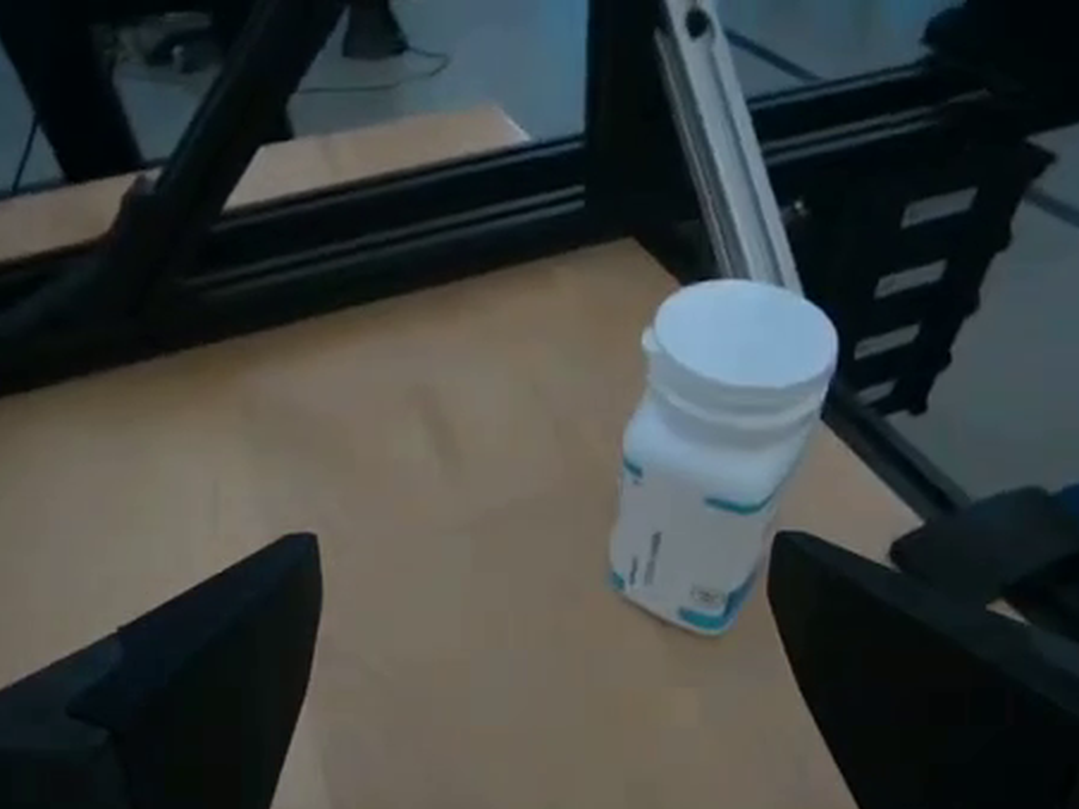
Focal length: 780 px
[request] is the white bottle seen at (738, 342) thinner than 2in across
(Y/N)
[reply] Y.
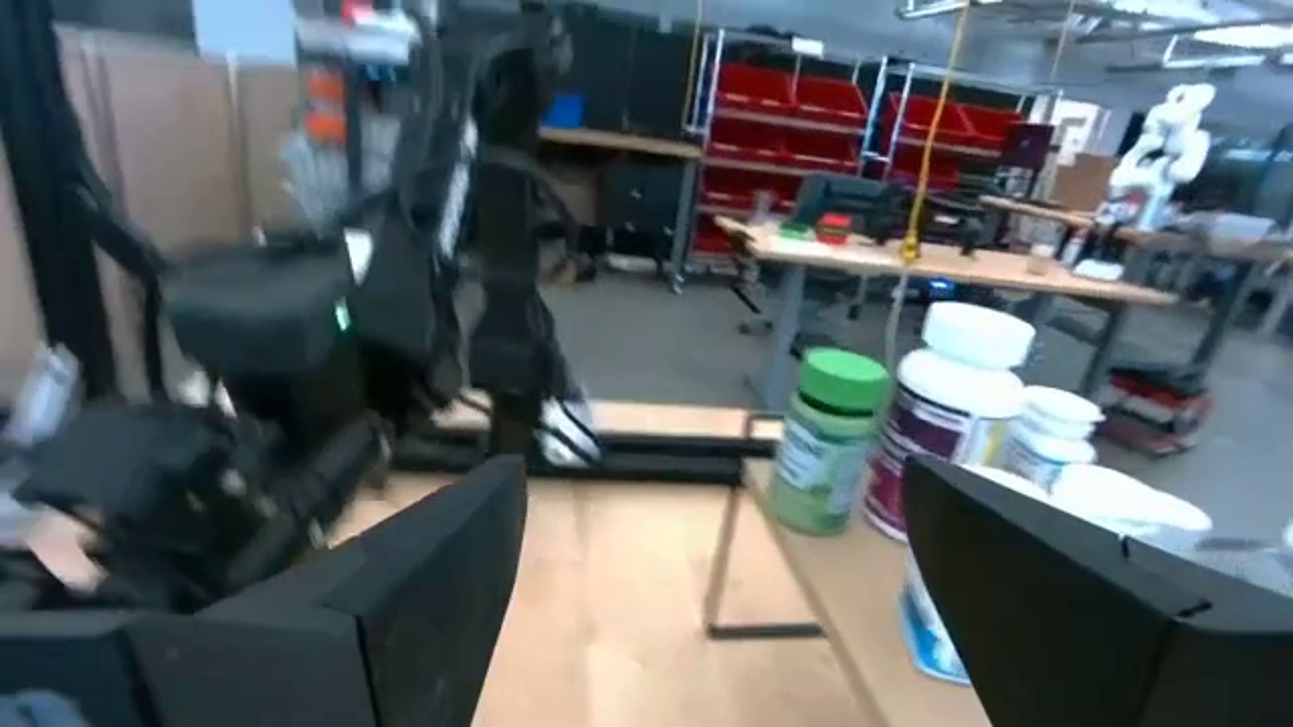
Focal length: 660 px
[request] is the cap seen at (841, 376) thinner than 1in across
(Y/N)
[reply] N.
